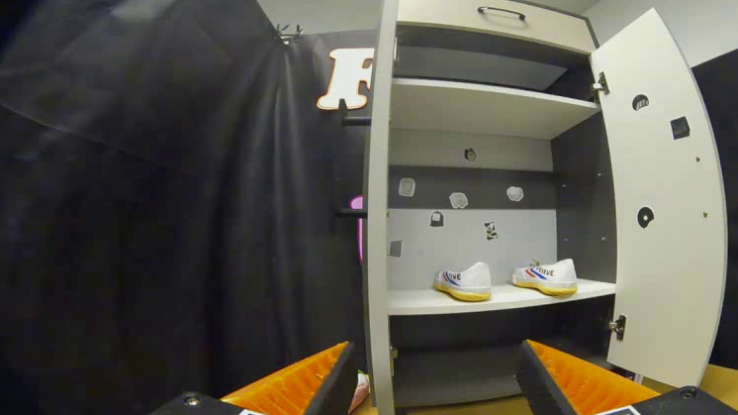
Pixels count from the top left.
- larger camera distance point (428, 121) or point (650, 159): point (428, 121)
- greater camera distance (the open cabinet at (485, 171), point (352, 279)): point (352, 279)
- point (537, 175) distance from viewpoint: 72.2 centimetres
